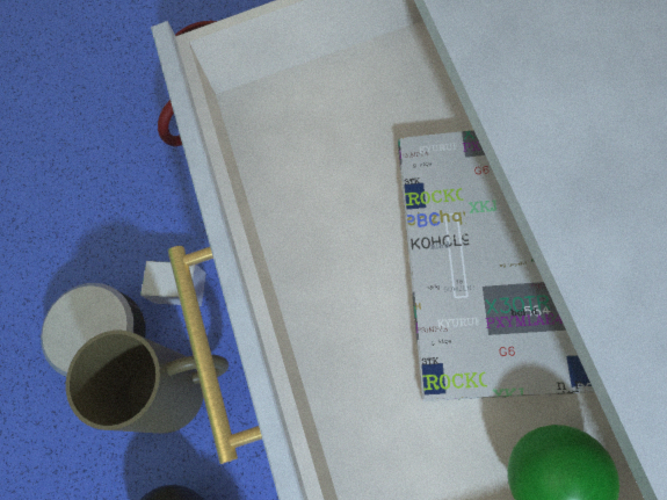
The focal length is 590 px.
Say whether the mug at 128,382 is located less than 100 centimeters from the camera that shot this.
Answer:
Yep.
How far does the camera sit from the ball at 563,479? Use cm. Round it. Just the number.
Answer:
30
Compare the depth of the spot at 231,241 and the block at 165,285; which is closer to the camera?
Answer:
spot at 231,241
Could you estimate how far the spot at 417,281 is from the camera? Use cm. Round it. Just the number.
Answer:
38
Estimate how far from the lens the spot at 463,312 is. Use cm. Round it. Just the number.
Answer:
37
